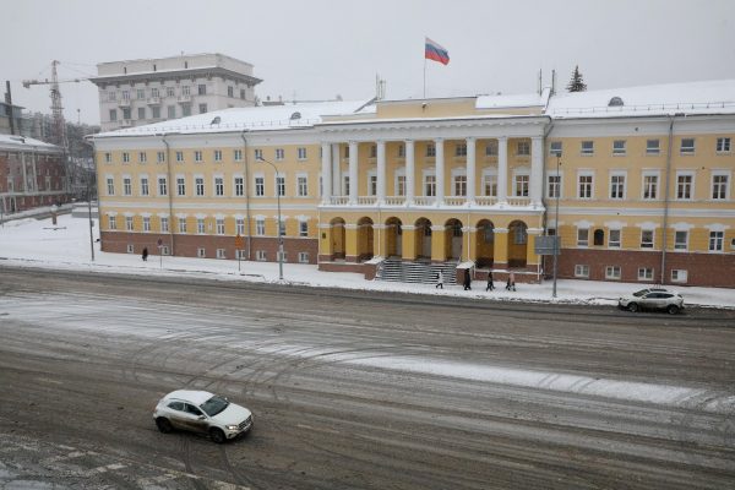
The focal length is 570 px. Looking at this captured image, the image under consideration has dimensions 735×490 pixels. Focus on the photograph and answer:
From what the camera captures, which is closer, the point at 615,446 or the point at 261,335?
the point at 615,446

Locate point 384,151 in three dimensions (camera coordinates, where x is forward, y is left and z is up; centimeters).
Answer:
(4662, -135, 765)

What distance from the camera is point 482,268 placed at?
45.1 meters

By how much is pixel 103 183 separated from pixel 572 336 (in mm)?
52015

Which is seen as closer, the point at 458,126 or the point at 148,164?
the point at 458,126

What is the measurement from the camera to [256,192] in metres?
54.1

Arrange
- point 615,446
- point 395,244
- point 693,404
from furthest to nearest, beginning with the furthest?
point 395,244
point 693,404
point 615,446

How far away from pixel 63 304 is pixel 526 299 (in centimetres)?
2983

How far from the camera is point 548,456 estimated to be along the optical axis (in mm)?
15805

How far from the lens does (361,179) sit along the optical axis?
4984 cm

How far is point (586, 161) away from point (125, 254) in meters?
46.1

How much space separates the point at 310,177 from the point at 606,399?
120 ft

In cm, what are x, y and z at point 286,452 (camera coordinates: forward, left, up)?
(1639, 234, -596)

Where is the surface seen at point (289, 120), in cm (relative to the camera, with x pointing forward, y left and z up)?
(5362, 730, 1168)

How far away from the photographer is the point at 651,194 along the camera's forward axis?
4178 centimetres

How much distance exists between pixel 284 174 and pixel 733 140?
116 feet

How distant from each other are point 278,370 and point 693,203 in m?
32.8

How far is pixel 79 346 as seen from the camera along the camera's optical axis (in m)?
27.3

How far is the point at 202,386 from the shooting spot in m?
21.7

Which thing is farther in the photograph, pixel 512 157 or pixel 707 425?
pixel 512 157

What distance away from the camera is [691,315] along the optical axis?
32.9 meters

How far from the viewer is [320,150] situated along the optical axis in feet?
167

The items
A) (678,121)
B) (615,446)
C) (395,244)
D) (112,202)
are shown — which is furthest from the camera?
(112,202)
